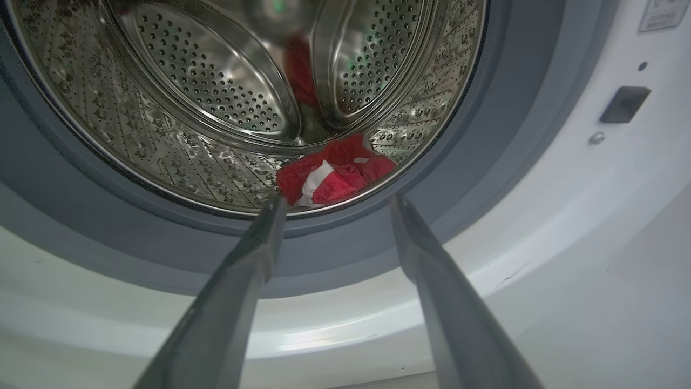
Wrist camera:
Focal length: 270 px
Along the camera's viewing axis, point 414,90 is 49 centimetres out.
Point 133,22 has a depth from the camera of 41 centimetres.
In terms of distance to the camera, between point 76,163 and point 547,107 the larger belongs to point 76,163.
